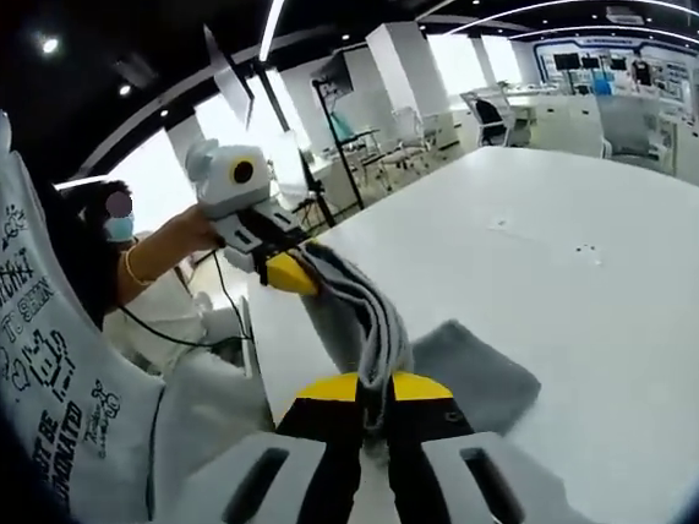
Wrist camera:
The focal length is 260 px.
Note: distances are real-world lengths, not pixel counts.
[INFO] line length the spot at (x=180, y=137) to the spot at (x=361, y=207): 3.79 m
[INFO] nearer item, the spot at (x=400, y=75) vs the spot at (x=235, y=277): The spot at (x=235, y=277)
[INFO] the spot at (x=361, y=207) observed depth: 2.27 m
